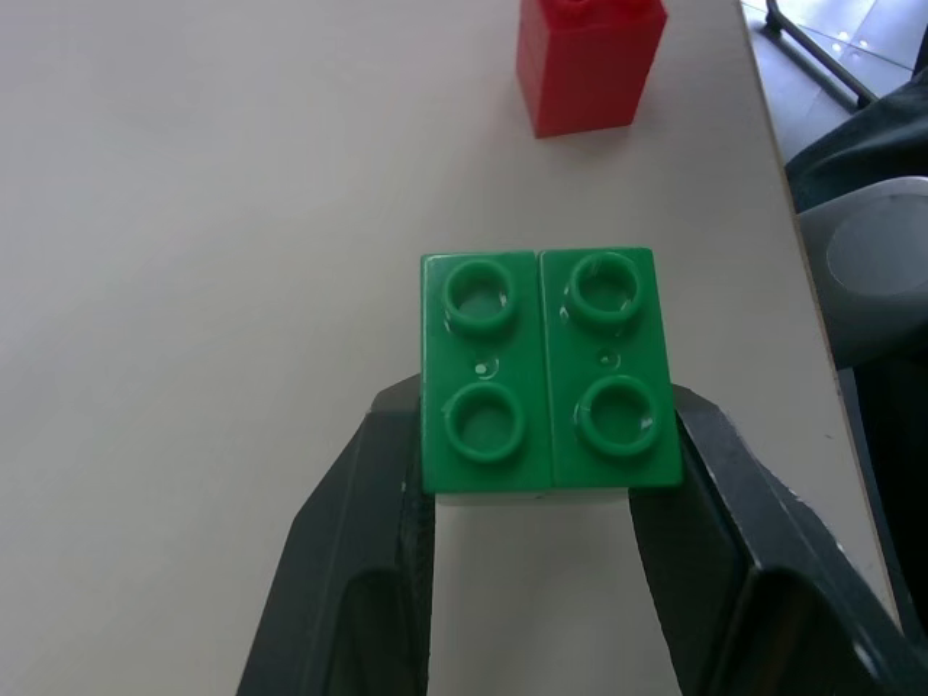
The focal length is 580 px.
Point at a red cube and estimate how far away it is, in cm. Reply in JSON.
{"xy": [585, 58], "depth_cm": 14.5}
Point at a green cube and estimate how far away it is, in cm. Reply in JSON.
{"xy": [485, 390], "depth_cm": 7.4}
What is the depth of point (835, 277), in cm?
31.5
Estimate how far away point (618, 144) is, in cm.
16.3
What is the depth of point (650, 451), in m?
0.072
